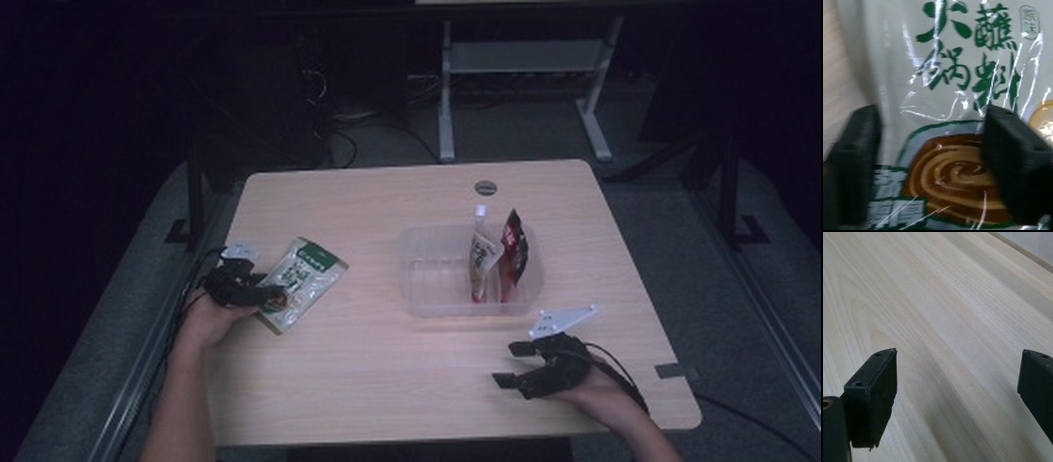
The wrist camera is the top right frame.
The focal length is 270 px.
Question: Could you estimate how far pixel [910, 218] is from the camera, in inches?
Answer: 3.2 in

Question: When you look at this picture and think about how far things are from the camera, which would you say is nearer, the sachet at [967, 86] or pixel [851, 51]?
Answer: the sachet at [967, 86]

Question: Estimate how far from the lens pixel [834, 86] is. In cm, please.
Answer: 11.8 cm

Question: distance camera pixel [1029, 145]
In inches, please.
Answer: 2.8 in

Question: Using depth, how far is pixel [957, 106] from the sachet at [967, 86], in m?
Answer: 0.010 m

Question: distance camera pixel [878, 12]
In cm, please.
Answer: 10.1 cm

